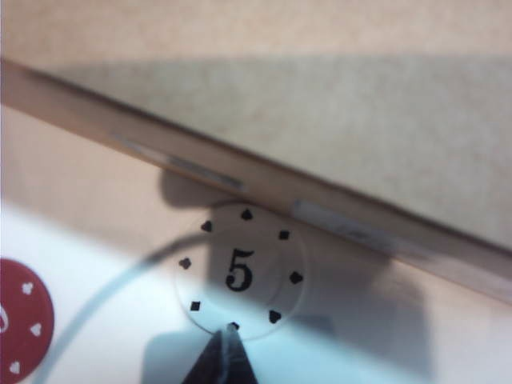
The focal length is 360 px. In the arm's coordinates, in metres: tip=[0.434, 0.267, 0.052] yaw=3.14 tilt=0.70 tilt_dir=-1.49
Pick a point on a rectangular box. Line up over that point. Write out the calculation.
Rectangular box: at (336, 120)
Where the gripper would land: (232, 325)
Error right in the picture ≈ 0.022 m
Error up in the picture ≈ 0.037 m
Picture right, in the arm's axes = (cos(yaw), sin(yaw)) = (cos(3.14), sin(3.14)) = (-1.000, 0.002)
Picture up, in the arm's axes = (-sin(yaw), cos(yaw)) = (-0.002, -1.000)
Move = error right × picture right + error up × picture up = 0.022 × (-1.000, 0.002) + 0.037 × (-0.002, -1.000) = (-0.022, -0.037) m
Goal = tip + move = (0.434, 0.267) + (-0.022, -0.037) = (0.412, 0.230) m
Distance to move = √((-0.022)² + (-0.037)²) = 0.043 m
Lined up before the move (within 0.02 m)? 0.043 ≥ 0.02, so no
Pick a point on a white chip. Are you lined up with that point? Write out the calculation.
White chip: at (241, 273)
Where the gripper would land: (232, 325)
Error right in the picture ≈ 0.003 m
Error up in the picture ≈ 0.015 m
Picture right, in the arm's axes = (cos(yaw), sin(yaw)) = (cos(3.14), sin(3.14)) = (-1.000, 0.002)
Picture up, in the arm's axes = (-sin(yaw), cos(yaw)) = (-0.002, -1.000)
Move = error right × picture right + error up × picture up = 0.003 × (-1.000, 0.002) + 0.015 × (-0.002, -1.000) = (-0.003, -0.015) m
Goal = tip + move = (0.434, 0.267) + (-0.003, -0.015) = (0.431, 0.252) m
Distance to move = √((-0.003)² + (-0.015)²) = 0.015 m
Lined up (within 0.02 m)? 0.015 < 0.02, so yes
